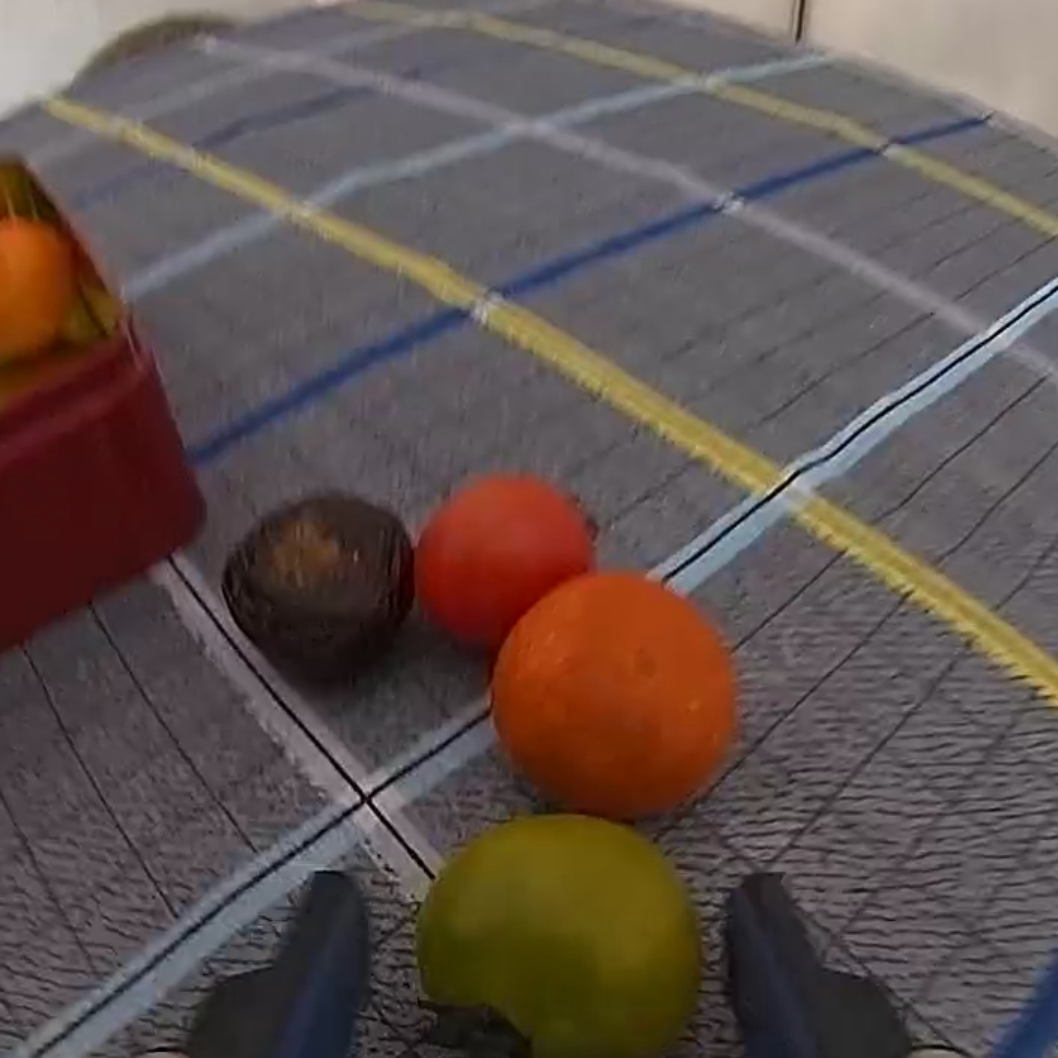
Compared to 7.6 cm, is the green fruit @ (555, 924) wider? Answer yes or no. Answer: No.
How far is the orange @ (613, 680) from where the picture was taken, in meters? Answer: About 0.131 m.
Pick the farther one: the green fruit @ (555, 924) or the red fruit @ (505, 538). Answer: The red fruit.
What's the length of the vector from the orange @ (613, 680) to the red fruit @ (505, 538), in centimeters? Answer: About 3.5 cm.
